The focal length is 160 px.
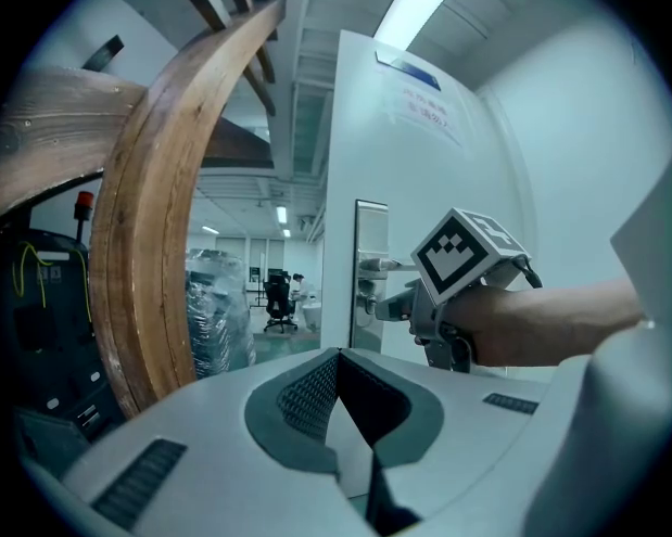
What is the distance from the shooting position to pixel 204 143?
27.0 centimetres

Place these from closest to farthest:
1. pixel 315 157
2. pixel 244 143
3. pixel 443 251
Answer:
pixel 443 251, pixel 244 143, pixel 315 157

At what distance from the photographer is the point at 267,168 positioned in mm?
1939

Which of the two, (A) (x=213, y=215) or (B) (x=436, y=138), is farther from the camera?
(A) (x=213, y=215)

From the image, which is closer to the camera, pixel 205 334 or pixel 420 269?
pixel 420 269

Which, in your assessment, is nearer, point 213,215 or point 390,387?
point 390,387

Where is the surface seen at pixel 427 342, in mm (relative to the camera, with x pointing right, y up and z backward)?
(98, -80, -155)

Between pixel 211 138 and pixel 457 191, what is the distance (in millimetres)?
901

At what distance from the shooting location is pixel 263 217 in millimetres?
3256

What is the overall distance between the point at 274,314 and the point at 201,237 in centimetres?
251.4

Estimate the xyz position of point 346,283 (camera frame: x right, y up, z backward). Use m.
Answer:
(0.020, -0.028, -0.299)

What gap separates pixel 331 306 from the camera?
29.4 cm

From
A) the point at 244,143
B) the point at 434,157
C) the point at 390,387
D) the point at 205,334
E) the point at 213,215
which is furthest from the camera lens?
the point at 213,215

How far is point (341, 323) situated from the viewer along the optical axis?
29.8 centimetres

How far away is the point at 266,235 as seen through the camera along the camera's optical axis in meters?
3.336

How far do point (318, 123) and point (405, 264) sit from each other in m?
1.884

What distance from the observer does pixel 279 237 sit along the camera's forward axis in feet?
11.080

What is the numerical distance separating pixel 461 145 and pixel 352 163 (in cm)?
43.1

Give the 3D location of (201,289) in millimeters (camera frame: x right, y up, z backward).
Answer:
(-576, -88, -585)

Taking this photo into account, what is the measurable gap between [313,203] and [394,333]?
125.09 inches

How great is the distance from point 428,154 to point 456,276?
0.407 m

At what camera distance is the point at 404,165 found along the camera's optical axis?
1.073 ft

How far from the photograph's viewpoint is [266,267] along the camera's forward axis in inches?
133.60
